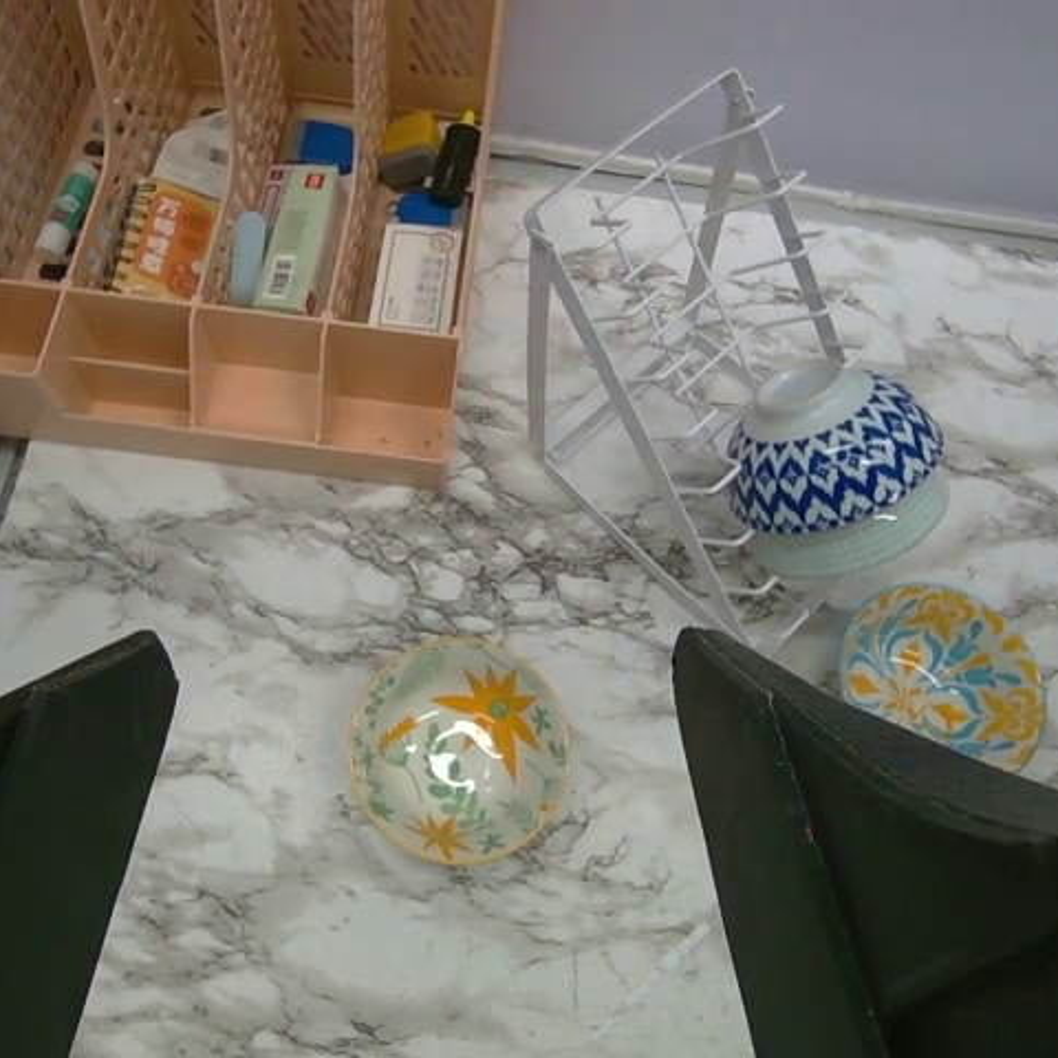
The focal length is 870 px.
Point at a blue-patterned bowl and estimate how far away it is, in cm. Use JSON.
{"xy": [836, 441], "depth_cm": 43.6}
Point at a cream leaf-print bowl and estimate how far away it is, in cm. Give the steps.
Pixel: (459, 739)
Edges: (460, 638), (460, 865)
Span in pixels = 865 - 638 = 227 px
Actual span: about 12.2 cm
Depth = focal length * actual span / span in pixels = 870 * 12.2 / 227 = 46.8 cm
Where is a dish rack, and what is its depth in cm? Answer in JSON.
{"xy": [611, 263], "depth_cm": 66.0}
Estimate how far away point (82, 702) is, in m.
0.116
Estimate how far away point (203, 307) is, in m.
0.520
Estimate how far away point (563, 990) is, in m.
0.477
